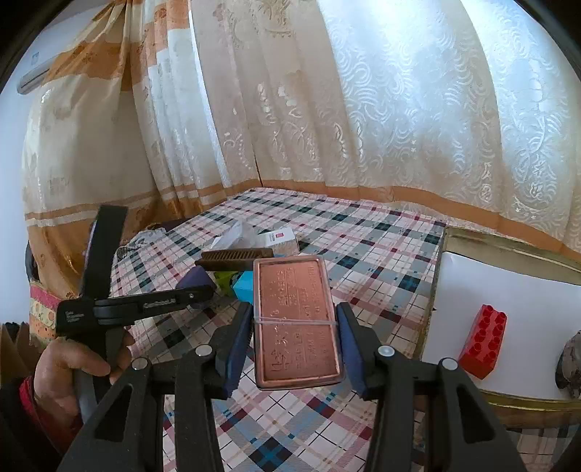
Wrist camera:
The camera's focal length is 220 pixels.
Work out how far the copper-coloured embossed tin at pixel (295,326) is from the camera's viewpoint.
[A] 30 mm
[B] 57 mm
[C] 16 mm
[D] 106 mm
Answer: [D]
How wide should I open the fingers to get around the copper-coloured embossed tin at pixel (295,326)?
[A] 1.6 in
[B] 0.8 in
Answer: [A]
